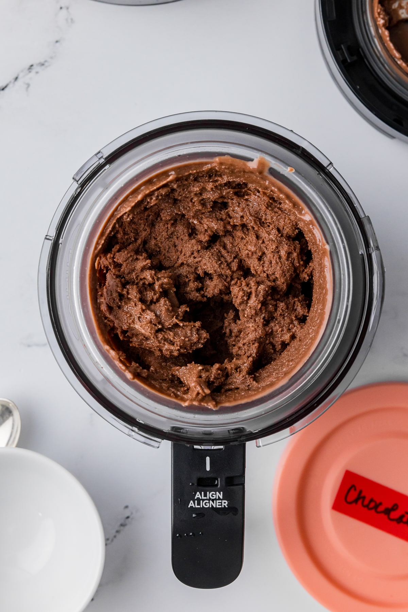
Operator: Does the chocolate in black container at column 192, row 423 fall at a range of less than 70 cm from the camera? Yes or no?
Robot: yes
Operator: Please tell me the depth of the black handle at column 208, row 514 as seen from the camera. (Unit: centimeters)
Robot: 29.6 cm
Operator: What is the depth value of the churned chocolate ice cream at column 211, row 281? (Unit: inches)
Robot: 11.9 in
